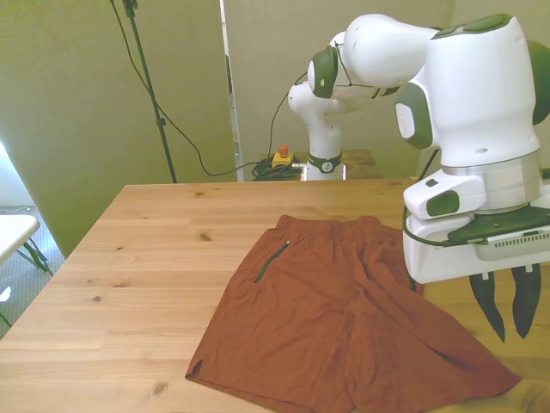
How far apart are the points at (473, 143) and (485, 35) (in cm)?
9.2
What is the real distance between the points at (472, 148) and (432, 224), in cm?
8.4
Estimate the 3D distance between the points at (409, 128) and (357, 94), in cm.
39.4
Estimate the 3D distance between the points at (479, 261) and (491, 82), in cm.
18.3
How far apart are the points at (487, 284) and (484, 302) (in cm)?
3.2
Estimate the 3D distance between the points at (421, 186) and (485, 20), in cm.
16.4
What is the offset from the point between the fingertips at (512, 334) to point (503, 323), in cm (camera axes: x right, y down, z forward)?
-1.9, -1.6, -1.2
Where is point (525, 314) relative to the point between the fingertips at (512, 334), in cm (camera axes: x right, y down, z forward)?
0.1, -2.9, -2.0
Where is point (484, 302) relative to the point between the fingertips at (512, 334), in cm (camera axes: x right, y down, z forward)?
-3.5, -3.8, -0.3
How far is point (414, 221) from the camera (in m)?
0.366
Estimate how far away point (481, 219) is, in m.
0.349
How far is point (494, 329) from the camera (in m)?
0.402
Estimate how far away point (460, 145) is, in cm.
33.2
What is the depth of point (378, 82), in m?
0.588
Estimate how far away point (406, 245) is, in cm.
37.5
